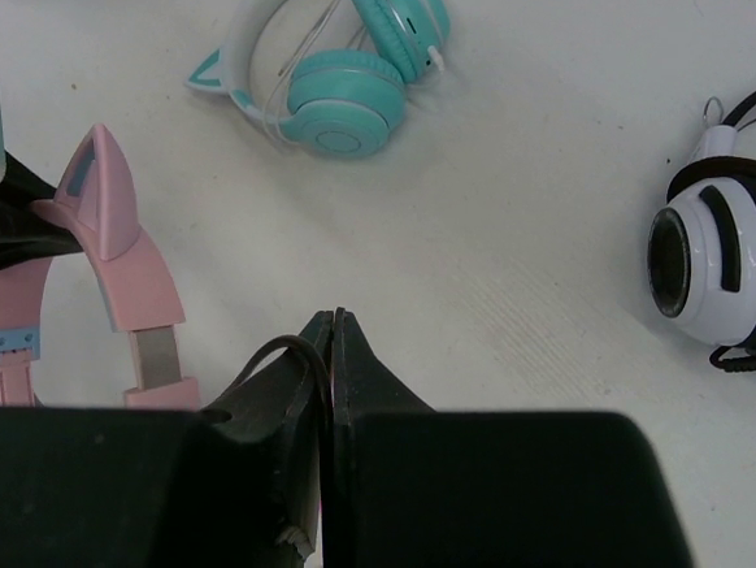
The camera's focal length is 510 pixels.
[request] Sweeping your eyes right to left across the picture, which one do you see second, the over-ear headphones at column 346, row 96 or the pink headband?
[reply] The pink headband
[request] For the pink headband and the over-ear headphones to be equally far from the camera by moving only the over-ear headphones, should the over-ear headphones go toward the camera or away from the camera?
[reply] Toward the camera
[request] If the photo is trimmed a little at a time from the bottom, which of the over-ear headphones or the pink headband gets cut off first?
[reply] The pink headband
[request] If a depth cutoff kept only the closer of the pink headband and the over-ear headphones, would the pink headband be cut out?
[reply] No
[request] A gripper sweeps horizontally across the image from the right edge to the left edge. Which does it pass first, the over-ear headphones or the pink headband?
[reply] The over-ear headphones
